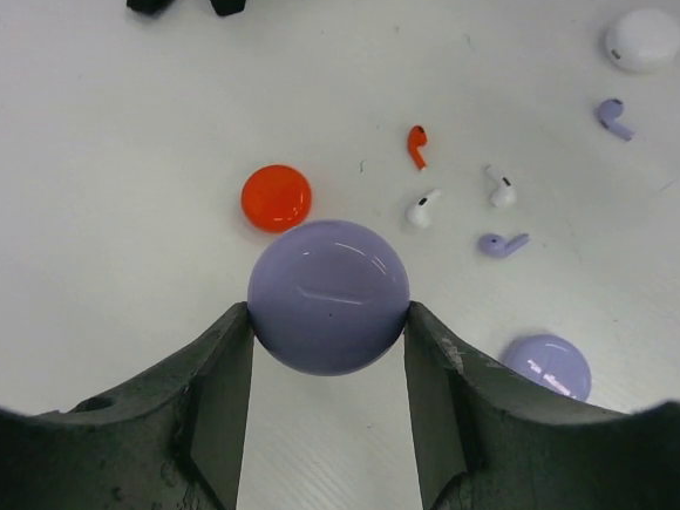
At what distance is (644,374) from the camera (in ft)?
0.920

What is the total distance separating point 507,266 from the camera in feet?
0.998

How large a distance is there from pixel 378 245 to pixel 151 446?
0.082m

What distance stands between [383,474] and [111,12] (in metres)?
0.425

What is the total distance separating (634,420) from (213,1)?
417 mm

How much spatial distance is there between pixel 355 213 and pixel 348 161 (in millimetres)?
42

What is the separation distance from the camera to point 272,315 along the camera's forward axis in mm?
128

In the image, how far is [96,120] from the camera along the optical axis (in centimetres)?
35.9

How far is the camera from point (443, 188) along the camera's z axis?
12.73 inches

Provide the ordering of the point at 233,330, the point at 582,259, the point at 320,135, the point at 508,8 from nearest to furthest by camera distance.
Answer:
the point at 233,330 → the point at 582,259 → the point at 320,135 → the point at 508,8

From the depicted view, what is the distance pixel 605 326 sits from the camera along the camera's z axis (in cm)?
29.0

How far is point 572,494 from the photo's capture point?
5.3cm

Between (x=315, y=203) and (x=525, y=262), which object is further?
(x=315, y=203)

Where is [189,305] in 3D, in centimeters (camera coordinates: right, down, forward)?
(-10.3, 3.4, 31.0)

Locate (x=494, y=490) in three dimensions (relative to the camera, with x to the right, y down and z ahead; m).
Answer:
(0.023, 0.036, 0.069)

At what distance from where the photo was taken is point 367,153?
0.335 m

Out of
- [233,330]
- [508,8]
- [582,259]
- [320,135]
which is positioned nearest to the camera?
[233,330]

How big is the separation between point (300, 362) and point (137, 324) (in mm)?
216

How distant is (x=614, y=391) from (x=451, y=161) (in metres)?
0.181

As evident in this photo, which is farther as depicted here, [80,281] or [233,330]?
[80,281]

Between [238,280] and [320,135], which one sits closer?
[238,280]

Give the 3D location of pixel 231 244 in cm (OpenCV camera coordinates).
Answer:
(-7.6, -0.7, 32.1)

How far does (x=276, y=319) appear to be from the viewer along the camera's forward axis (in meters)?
0.128
